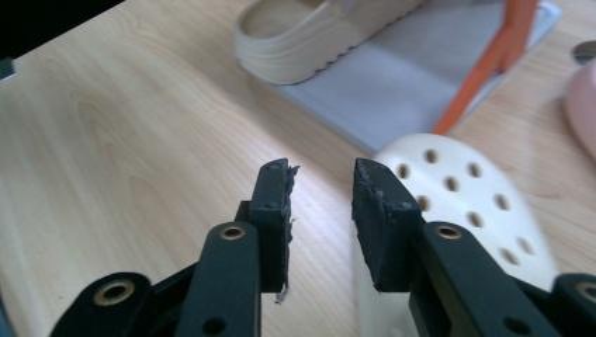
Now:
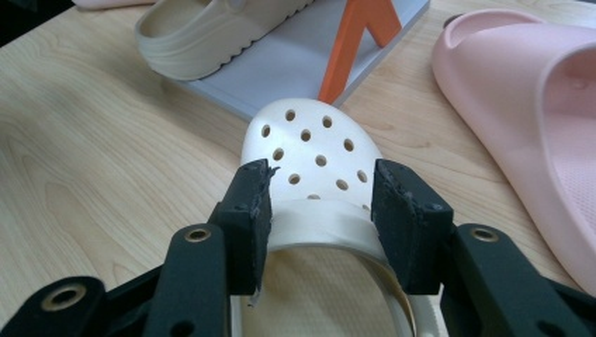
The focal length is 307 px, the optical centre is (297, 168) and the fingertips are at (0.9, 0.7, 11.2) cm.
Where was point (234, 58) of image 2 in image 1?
[329, 64]
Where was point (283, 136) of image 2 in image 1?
[425, 182]
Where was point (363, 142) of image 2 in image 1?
[516, 200]
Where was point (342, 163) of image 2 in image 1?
[499, 226]
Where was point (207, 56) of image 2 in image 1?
[306, 62]
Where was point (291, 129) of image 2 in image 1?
[434, 174]
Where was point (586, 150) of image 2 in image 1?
out of view
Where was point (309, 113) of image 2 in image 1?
[454, 156]
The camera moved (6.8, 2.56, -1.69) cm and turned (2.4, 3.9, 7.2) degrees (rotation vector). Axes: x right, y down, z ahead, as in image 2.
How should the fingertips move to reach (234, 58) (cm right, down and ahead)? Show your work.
Same point in image 1: (329, 64)
Lens distortion: small
Without the rotation = (329, 64) rotated by (-2.4, -3.9, -7.2) degrees = (296, 77)
Parallax in x = 296 - 234 = 62 px
Pixels from centre = 296 - 297 = -1 px
Depth = (focal length · move right - pixels from centre · move ahead) / parallax = (307 · 6.8 - (-1) · (-1.69)) / 62 = (2087.6 - 1.69) / 62 = 2085.91 / 62 = 33.6 cm
Right of the camera ≈ -7.0 cm
Down from the camera ≈ -12.2 cm
From the fingertips = (right, down, depth) - fingertips = (-7.0, -12.2, 33.6) - (0.9, 0.7, 11.2) = (-7.9, -12.9, 22.4) cm
Between the fingers? no
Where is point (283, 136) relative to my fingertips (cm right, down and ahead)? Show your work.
Same point in image 1: (425, 182)
Lens distortion: small
Without the rotation = (425, 182) rotated by (-2.4, -3.9, -7.2) degrees = (403, 180)
Parallax in x = 403 - 283 = 120 px
Pixels from centre = 403 - 297 = 106 px
Depth = (focal length · move right - pixels from centre · move ahead) / parallax = (307 · 6.8 - 106 · (-1.69)) / 120 = (2087.6 - (-179.14)) / 120 = 2266.74 / 120 = 18.9 cm
Right of the camera = (x - centre x) · depth / focal length = (283 - 297) · 18.9 / 307 = -0.9 cm
Down from the camera = (y - centre y) · depth / focal length = (136 - 168) · 18.9 / 307 = -2.0 cm
From the fingertips = (right, down, depth) - fingertips = (-0.9, -2.0, 18.9) - (0.9, 0.7, 11.2) = (-1.8, -2.7, 7.7) cm
Between the fingers? no
